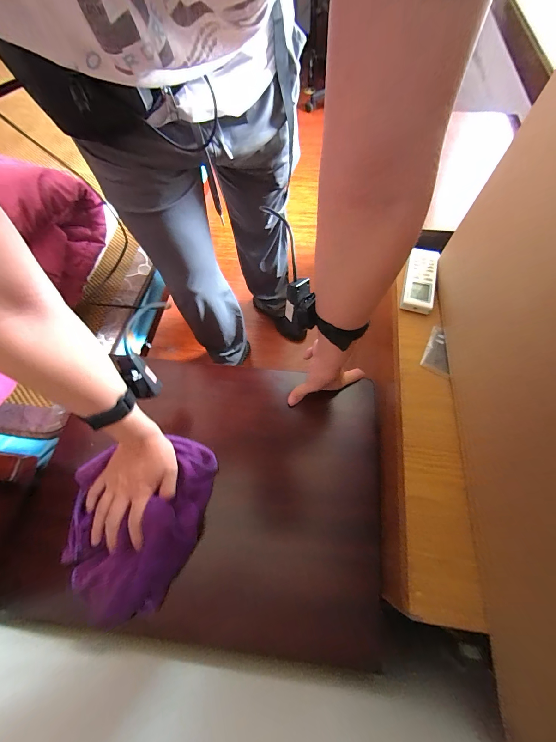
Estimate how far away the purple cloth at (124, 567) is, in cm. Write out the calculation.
Edge pixels: (112, 448), (112, 624)
True span ≈ 25.2 cm
Span in pixels = 624 - 448 = 176 px
Focal length ≈ 300 px
Distance = focal length * true span / span in pixels = 300 * 25.2 / 176 = 43.0 cm
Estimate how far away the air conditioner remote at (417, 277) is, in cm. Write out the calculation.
Edge pixels: (427, 250), (416, 313)
True span ≈ 10.4 cm
Span in pixels = sqrt((427 - 416)^2 + (313 - 250)^2) = 64 px
Distance = focal length * true span / span in pixels = 300 * 10.4 / 64 = 48.8 cm
